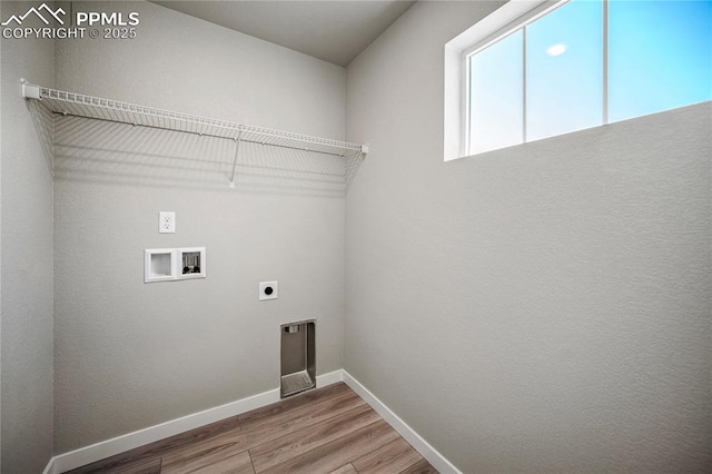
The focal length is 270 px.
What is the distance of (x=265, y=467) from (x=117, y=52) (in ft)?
8.12

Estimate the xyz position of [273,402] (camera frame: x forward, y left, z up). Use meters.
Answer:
(2.04, 0.63, -1.25)

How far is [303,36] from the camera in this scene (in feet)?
6.26

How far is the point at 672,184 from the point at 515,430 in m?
1.08

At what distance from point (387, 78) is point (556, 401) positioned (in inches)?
77.9

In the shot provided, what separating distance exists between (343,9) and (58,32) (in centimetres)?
154

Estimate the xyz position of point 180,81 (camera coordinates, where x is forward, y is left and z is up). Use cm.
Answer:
(169, 110, 98)

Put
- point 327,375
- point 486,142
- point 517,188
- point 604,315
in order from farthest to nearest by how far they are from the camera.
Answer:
point 327,375 → point 486,142 → point 517,188 → point 604,315

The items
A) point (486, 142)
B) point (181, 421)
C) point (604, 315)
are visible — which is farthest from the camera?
point (181, 421)

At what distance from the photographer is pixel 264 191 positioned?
198 centimetres

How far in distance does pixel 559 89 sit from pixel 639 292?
2.70 ft

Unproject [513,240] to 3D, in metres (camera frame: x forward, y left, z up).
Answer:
(1.15, -0.67, -0.02)

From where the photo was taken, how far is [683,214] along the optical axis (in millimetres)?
759

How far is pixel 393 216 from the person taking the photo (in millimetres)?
1808

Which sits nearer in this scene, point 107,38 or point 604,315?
point 604,315

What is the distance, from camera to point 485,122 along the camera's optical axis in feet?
4.64

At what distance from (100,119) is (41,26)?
1.37 ft

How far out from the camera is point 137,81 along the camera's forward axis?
1.58 meters

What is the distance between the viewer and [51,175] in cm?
140

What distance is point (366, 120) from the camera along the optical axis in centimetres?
206

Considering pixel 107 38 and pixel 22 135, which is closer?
pixel 22 135

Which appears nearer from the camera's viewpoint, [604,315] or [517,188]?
[604,315]

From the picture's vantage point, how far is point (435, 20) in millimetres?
1488
